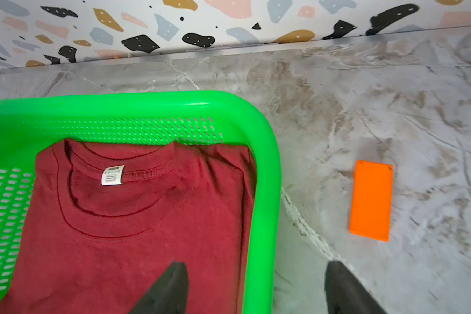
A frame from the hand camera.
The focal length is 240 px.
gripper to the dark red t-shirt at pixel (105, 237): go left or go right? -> Left.
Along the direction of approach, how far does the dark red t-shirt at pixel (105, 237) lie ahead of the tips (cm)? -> 11.0 cm.
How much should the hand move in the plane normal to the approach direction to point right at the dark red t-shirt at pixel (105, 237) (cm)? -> Left: 15.9 cm, then down: 10.5 cm.
